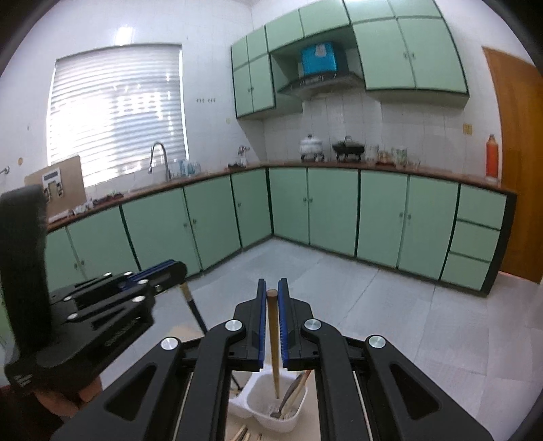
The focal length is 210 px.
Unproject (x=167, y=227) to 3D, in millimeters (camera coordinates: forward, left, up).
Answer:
(1366, 746, 24)

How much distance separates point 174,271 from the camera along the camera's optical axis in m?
0.16

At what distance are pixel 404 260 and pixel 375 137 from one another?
111.4 centimetres

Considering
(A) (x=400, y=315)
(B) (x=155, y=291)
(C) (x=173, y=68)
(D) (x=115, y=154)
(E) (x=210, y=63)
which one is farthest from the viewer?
(E) (x=210, y=63)

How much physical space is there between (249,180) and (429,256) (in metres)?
1.62

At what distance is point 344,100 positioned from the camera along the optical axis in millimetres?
1664

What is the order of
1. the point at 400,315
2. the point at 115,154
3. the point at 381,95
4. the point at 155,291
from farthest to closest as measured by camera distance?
the point at 115,154, the point at 381,95, the point at 400,315, the point at 155,291

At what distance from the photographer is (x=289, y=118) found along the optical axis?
7.197 ft

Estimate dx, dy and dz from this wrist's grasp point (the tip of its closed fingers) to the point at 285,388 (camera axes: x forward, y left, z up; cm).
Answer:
(10.3, -1.8, -18.5)

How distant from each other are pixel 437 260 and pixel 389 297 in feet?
1.45

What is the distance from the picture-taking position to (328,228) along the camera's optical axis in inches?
67.20

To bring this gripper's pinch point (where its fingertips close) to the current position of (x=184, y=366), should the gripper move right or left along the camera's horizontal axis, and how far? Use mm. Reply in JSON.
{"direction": "left", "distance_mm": 35}

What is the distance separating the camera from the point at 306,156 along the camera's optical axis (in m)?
1.85

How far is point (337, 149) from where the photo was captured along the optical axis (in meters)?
1.59

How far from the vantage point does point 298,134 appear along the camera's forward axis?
2.20m

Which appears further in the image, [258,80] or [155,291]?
[258,80]

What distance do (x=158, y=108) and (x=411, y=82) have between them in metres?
2.13

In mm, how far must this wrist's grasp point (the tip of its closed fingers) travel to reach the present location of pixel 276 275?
1477

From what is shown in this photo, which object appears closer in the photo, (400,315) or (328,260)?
(400,315)

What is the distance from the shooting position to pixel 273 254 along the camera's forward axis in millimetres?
1894

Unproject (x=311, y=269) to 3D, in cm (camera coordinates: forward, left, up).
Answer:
(161.0, -31.5, -30.0)

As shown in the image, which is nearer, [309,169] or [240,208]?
[309,169]

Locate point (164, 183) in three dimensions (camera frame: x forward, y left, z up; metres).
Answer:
(1.580, 0.920, 0.412)

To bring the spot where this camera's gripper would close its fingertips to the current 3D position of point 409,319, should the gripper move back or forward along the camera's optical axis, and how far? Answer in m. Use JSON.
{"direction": "forward", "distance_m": 0.812}

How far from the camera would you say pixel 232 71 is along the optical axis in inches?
76.59

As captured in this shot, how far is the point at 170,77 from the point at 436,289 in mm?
2988

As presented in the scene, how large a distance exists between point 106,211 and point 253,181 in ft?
4.23
